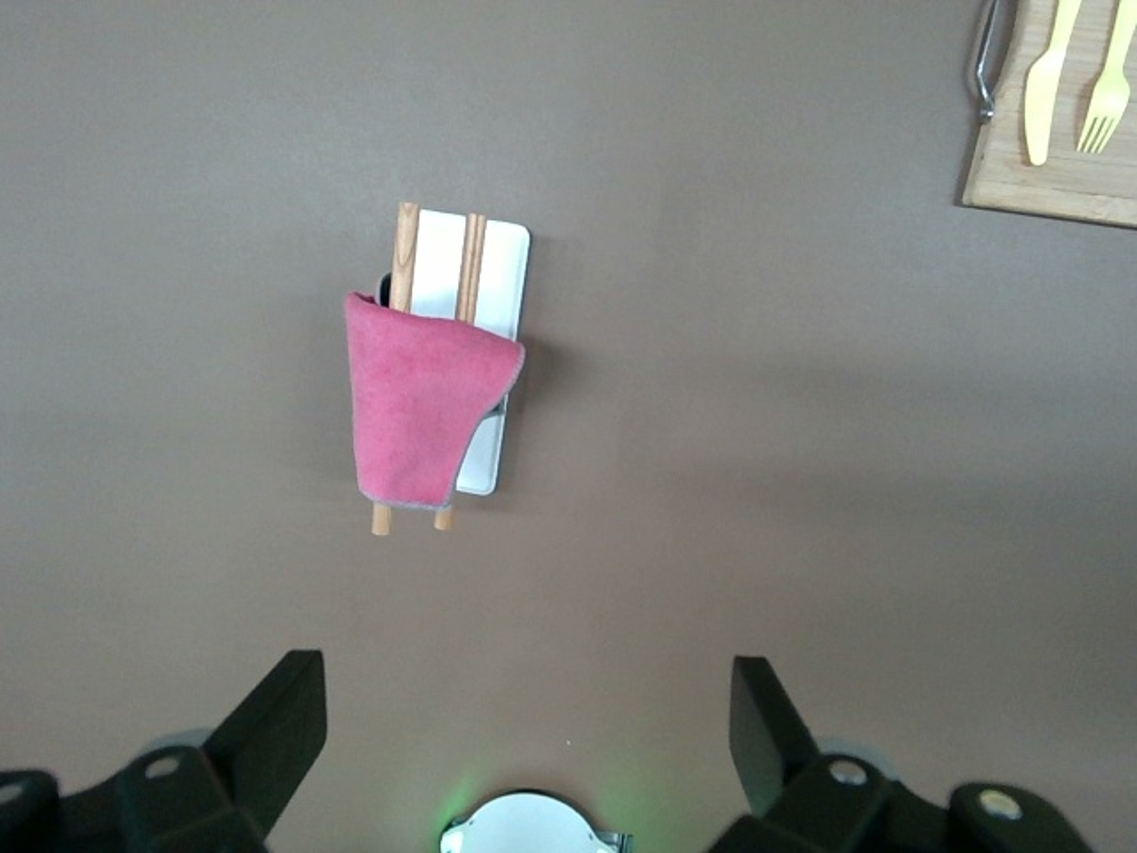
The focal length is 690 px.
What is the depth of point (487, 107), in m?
0.554
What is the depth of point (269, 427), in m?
0.631
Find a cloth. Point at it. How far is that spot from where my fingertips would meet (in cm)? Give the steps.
Where the fingertips would meet: at (530, 694), depth ~ 16.4 cm
Cloth: at (429, 374), depth ~ 47.4 cm
Ahead = object depth - fingertip depth = 47.4 - 16.4 = 31.0 cm
Right of the fingertips ~ -8.9 cm
Down from the fingertips ~ -10.4 cm
Total distance = sqrt(ahead**2 + right**2 + down**2) = sqrt(31.0**2 + (-8.9)**2 + (-10.4)**2) = 33.9 cm
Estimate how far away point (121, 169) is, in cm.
58.1
